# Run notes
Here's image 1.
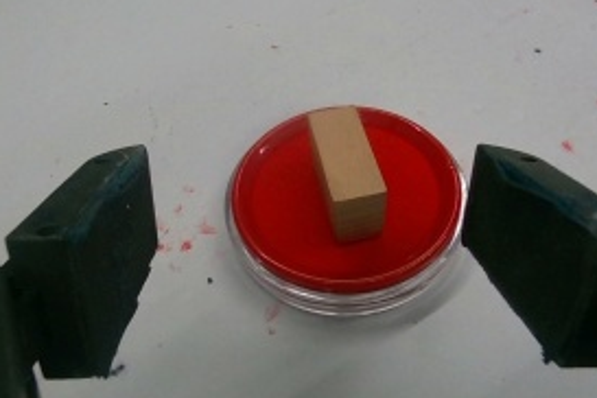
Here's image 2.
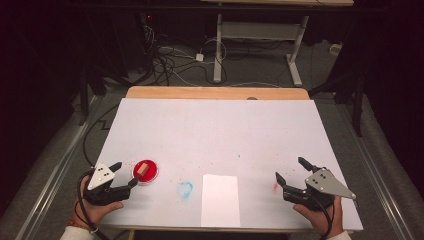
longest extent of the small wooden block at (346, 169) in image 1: 4.1 centimeters
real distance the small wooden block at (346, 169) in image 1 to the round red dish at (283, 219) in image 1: 3.1 centimeters
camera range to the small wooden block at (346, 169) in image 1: 13.3 centimeters
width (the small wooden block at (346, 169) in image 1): 1.6 centimeters
